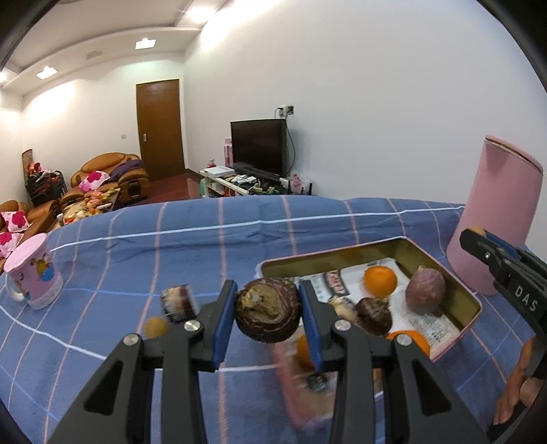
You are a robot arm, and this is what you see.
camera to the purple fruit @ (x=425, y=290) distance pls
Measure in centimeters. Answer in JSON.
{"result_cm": 15.6}
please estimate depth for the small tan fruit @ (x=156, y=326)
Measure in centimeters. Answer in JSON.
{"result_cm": 15.4}
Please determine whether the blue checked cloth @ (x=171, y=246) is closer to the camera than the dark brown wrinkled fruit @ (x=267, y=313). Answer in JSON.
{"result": false}
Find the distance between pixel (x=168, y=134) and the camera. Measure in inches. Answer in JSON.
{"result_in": 138.3}
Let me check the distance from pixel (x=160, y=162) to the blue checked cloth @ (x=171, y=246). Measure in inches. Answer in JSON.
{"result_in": 165.1}
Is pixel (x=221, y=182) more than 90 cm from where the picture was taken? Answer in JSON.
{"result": true}
